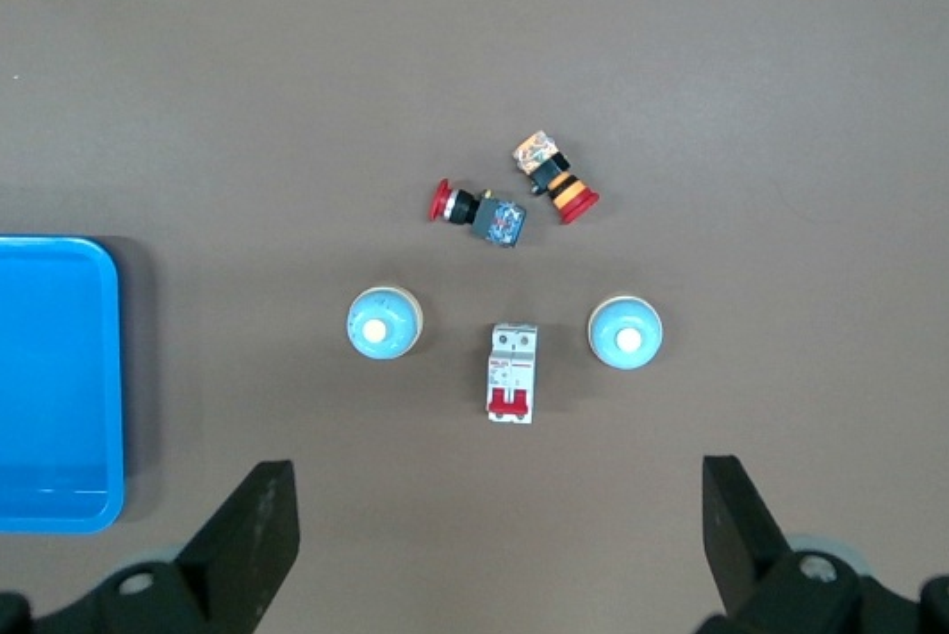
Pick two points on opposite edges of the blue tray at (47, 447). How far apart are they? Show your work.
Real span ≈ 25.8 cm
Opposite edges: (47, 238), (47, 531)
Span in the image = 531 - 238 = 293 px
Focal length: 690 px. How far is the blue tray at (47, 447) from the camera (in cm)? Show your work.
Distance = focal length · real span / span in the image = 690 · 25.8 / 293 = 60.8 cm
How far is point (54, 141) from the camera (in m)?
0.612
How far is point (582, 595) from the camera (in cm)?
62.3
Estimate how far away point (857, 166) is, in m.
0.590
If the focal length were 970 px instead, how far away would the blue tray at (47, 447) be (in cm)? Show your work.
Distance = focal length · real span / span in the image = 970 · 25.8 / 293 = 85.4 cm
